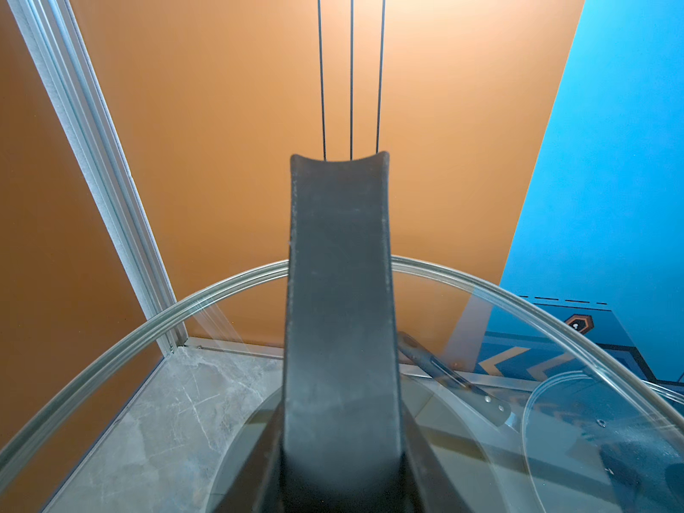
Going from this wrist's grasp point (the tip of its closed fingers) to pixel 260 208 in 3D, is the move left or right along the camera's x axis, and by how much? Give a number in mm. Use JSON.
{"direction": "left", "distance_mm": 131}

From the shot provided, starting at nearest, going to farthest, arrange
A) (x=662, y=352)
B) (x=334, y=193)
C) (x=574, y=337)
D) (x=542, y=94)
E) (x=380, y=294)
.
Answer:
(x=380, y=294) → (x=334, y=193) → (x=574, y=337) → (x=542, y=94) → (x=662, y=352)

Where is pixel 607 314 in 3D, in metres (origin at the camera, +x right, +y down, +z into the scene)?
(0.419, 0.085, 0.452)

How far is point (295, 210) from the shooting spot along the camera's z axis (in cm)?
9.9

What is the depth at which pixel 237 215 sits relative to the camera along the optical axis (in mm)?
470

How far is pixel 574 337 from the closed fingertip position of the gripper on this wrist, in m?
0.133

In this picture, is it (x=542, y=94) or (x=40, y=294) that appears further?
(x=40, y=294)

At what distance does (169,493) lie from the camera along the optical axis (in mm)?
385

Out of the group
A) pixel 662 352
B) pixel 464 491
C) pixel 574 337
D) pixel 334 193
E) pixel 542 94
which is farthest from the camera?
pixel 662 352

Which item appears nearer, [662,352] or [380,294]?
[380,294]

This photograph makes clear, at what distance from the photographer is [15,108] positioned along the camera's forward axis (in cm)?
34.4

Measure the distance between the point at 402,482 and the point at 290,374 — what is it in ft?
0.112

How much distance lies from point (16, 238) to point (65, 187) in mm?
87

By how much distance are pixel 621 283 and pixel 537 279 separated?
0.376 ft

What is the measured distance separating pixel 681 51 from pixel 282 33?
0.431 m

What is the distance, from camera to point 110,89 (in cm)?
40.2

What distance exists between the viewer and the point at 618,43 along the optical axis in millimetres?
299

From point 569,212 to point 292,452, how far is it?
465 millimetres

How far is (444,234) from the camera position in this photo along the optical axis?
16.95 inches

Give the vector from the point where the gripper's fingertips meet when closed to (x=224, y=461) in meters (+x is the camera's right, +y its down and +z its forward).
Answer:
(-0.157, 0.206, 0.291)

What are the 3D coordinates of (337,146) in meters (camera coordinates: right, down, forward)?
(-0.007, -0.142, 0.392)

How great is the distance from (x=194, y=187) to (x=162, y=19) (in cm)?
20.3

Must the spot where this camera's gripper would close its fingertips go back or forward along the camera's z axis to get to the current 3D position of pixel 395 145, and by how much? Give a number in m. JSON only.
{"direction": "forward", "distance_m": 0.284}

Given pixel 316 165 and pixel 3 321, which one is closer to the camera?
pixel 316 165

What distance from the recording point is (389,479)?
6.6 cm

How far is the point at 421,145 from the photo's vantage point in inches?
14.76

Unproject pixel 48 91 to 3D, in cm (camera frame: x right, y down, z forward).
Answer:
(-38.5, -20.4, 37.2)
